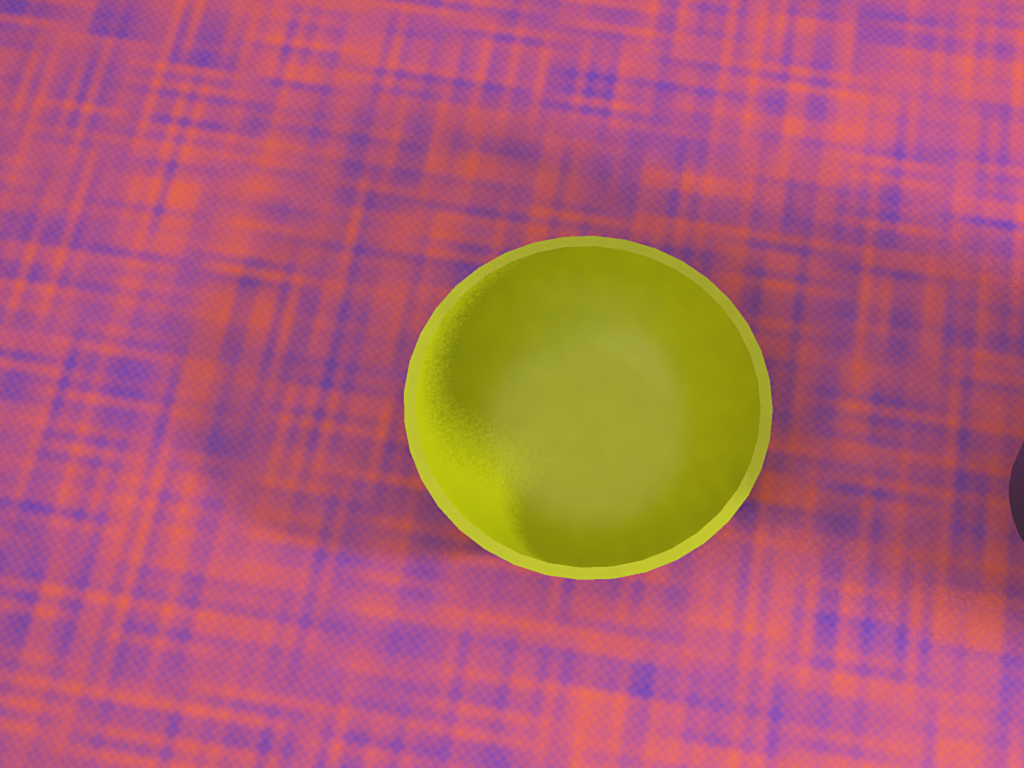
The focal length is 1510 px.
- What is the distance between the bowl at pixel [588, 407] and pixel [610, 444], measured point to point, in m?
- The distance is about 0.012 meters.
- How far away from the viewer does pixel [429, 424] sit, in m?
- The camera is 0.388 meters from pixel [429, 424].
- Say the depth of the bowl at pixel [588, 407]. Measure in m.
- About 0.409 meters.
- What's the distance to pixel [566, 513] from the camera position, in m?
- The camera is 0.398 meters from pixel [566, 513].
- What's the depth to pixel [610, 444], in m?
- Close to 0.405 meters.
